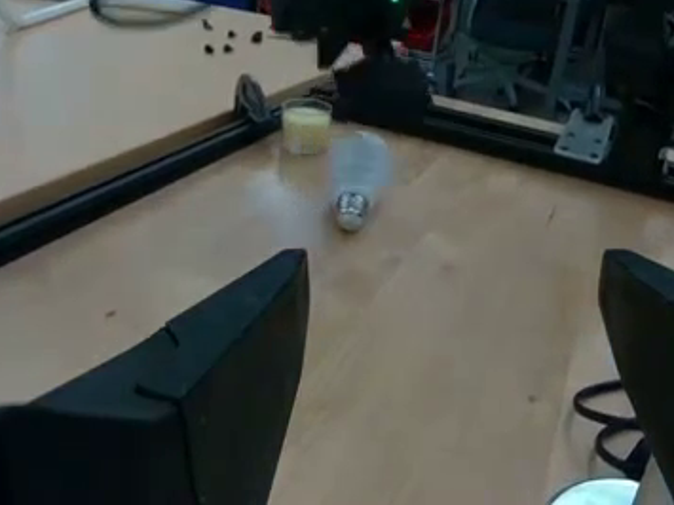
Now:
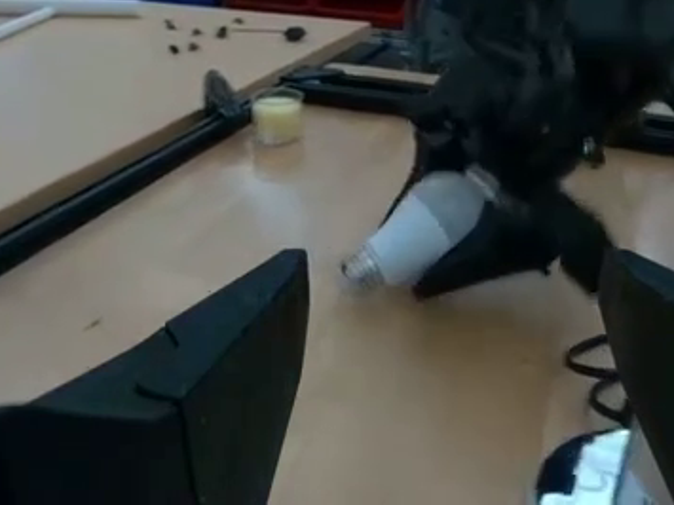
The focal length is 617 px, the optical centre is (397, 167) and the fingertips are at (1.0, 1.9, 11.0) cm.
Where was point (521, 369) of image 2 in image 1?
[528, 406]
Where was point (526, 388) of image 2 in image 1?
[533, 423]
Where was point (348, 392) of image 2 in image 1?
[358, 414]
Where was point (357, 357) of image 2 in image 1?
[366, 380]
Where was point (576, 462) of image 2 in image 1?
out of view
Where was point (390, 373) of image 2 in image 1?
[398, 399]
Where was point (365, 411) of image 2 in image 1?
[371, 435]
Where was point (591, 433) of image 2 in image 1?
[597, 477]
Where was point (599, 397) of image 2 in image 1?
[605, 444]
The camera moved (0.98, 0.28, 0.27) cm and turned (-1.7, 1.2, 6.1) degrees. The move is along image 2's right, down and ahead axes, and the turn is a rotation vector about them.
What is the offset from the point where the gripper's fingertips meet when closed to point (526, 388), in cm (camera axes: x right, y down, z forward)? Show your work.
Same point in image 1: (533, 423)
Lens distortion: small
With the camera's turn undone = (533, 423) rotated by (1.7, -1.2, -6.1) degrees = (543, 386)
Disparity in x = 543 - 526 = 17 px
Pixels from centre = 543 - 397 = 146 px
Depth = (focal length * move right - pixels from centre * move ahead) / disparity = (617 * 0.98 - 146 * 0.27) / 17 = (604.66 - 39.42) / 17 = 565.24 / 17 = 33.2 cm
Right of the camera = (x - centre x) * depth / focal length = (526 - 397) * 33.2 / 617 = 6.9 cm
Down from the camera = (y - centre y) * depth / focal length = (388 - 167) * 33.2 / 617 = 11.9 cm
From the fingertips = (right, down, depth) - fingertips = (6.9, 11.9, 33.2) - (1.0, 1.9, 11.0) = (5.9, 10.0, 22.2) cm
If I closed now, would that point be between the fingertips? no
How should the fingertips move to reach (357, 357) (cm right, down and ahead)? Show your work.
Same point in image 1: (366, 380)
Lens distortion: small
With the camera's turn undone = (366, 380) rotated by (1.7, -1.2, -6.1) degrees = (375, 363)
Disparity in x = 375 - 357 = 18 px
Pixels from centre = 375 - 397 = -22 px
Depth = (focal length * move right - pixels from centre * move ahead) / disparity = (617 * 0.98 - (-22) * 0.27) / 18 = (604.66 - (-5.94)) / 18 = 610.6 / 18 = 33.9 cm
Right of the camera = (x - centre x) * depth / focal length = (357 - 397) * 33.9 / 617 = -2.2 cm
Down from the camera = (y - centre y) * depth / focal length = (357 - 167) * 33.9 / 617 = 10.4 cm
From the fingertips = (right, down, depth) - fingertips = (-2.2, 10.4, 33.9) - (1.0, 1.9, 11.0) = (-3.2, 8.5, 22.9) cm
If I closed now, would that point be between the fingertips? no
